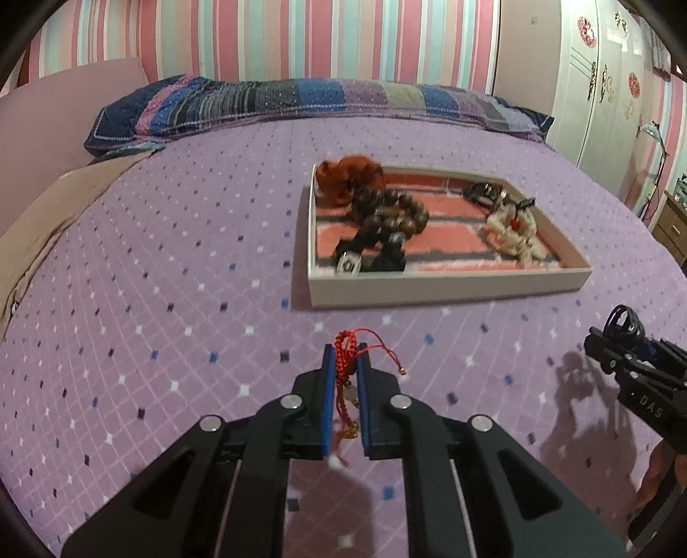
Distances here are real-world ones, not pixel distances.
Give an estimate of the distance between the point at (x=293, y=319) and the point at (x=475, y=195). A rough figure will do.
approx. 0.35 meters
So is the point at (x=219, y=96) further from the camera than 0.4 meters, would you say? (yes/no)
yes
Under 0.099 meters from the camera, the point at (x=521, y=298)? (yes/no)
no
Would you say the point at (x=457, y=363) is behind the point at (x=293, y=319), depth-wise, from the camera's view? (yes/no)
no
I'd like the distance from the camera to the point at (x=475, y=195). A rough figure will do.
approx. 0.38 meters
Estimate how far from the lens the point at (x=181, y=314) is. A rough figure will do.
approx. 0.20 meters
